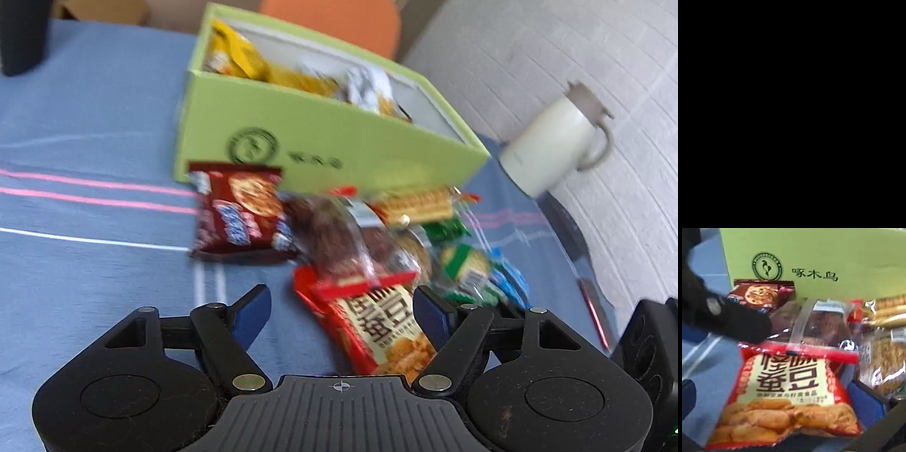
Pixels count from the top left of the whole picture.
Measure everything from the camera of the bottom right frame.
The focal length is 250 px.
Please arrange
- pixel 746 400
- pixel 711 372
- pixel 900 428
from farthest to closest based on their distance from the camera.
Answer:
pixel 711 372
pixel 746 400
pixel 900 428

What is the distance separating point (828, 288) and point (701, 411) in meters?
0.165

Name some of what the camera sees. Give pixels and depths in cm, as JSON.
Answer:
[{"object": "red bag", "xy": [784, 398], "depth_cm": 13.4}, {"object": "green box", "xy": [864, 257], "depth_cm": 21.9}]

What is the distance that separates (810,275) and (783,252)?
35 mm

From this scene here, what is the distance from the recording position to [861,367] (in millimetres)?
174

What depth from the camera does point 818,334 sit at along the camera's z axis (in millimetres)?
177

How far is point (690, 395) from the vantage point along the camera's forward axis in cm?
11.7

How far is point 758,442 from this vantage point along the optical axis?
11.3 cm

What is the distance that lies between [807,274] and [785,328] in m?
0.092

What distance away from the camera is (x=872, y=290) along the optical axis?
237mm

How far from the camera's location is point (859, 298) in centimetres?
24.7

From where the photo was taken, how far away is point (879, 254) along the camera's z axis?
21.2 cm

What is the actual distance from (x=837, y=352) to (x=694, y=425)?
0.369 ft

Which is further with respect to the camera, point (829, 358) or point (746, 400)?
point (829, 358)

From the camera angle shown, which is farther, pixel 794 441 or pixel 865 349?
pixel 865 349

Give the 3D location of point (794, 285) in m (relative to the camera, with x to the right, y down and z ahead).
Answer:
(0.000, -0.057, 0.265)

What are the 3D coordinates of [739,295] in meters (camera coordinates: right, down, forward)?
(-0.054, -0.044, 0.250)

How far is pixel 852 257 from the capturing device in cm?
22.3
